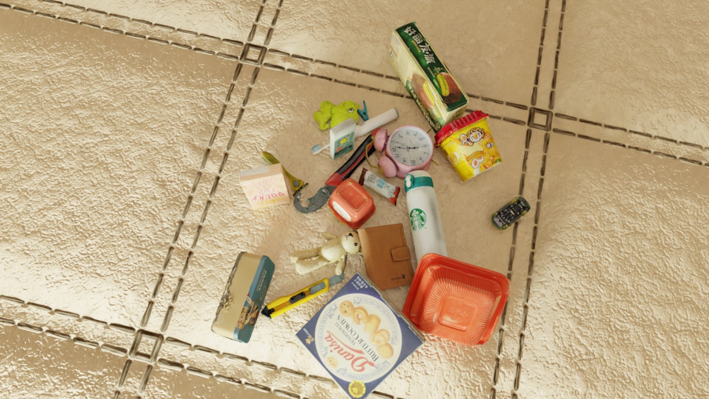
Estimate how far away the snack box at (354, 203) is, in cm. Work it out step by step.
Opposite edges: (335, 187), (368, 219)
True size across the line of sight ≈ 9.6 cm
Apparent size = √((368 - 335)² + (219 - 187)²) = 46 px
Focal length ≈ 510 px
Distance from the camera = focal length × true size / apparent size = 510 × 9.6 / 46 = 106.4 cm
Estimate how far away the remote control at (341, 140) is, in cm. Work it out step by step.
Opposite edges: (352, 118), (333, 159)
True size across the line of sight ≈ 9.7 cm
Apparent size = √((352 - 333)² + (159 - 118)²) = 45 px
Distance from the camera = focal length × true size / apparent size = 510 × 9.7 / 45 = 109.9 cm
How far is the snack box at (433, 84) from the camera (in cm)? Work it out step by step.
Opposite edges: (395, 29), (455, 119)
True size across the line of sight ≈ 24.8 cm
Apparent size = √((455 - 395)² + (119 - 29)²) = 108 px
Distance from the camera = focal length × true size / apparent size = 510 × 24.8 / 108 = 117.1 cm
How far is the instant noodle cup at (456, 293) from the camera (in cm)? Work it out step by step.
Opposite edges: (410, 285), (501, 315)
True size across the line of sight ≈ 18.5 cm
Apparent size = √((501 - 410)² + (315 - 285)²) = 96 px
Distance from the camera = focal length × true size / apparent size = 510 × 18.5 / 96 = 98.3 cm
